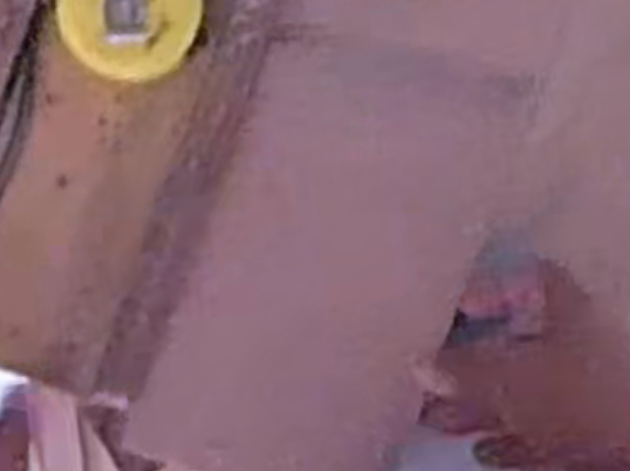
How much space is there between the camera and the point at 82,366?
2.106 ft

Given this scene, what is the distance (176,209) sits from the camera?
25.57 inches

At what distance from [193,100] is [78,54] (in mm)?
58

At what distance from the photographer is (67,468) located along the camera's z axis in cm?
133.0

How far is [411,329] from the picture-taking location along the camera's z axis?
0.649 m

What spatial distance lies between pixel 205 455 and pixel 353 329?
90 mm

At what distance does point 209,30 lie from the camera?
64.5cm

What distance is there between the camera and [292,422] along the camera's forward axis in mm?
639

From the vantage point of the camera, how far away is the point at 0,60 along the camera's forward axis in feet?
2.091

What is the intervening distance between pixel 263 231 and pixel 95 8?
129mm

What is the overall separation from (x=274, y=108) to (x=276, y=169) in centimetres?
2.9

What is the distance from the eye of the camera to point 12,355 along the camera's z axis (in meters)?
0.639

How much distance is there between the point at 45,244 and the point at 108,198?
0.119 ft

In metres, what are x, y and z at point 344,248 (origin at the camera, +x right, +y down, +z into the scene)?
(0.014, 0.006, 0.651)

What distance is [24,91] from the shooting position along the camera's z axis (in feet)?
2.104

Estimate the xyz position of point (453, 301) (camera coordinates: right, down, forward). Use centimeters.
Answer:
(6.6, 3.2, 65.3)

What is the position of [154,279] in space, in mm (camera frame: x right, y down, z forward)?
(-76, 21, 648)

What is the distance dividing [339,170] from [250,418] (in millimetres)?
124
